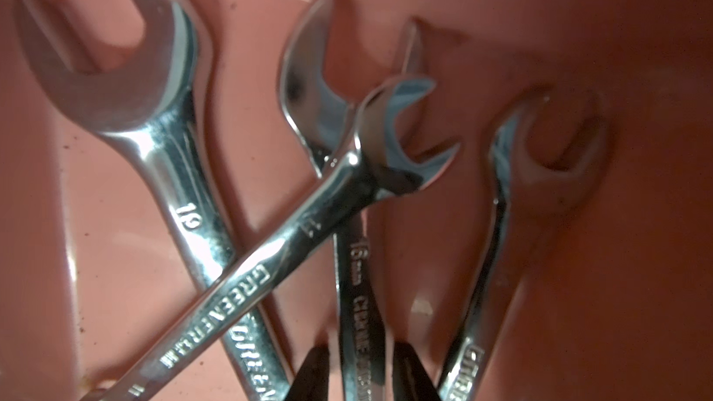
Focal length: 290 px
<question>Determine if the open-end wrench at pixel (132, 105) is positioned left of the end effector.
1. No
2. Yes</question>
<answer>2</answer>
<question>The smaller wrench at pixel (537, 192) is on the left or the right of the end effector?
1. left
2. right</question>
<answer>2</answer>
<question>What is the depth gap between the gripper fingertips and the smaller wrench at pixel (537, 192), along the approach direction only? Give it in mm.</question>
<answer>9 mm</answer>
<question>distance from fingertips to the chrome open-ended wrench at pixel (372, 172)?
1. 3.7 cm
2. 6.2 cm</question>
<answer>2</answer>
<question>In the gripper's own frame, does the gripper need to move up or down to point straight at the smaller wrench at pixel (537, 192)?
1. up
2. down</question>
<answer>1</answer>
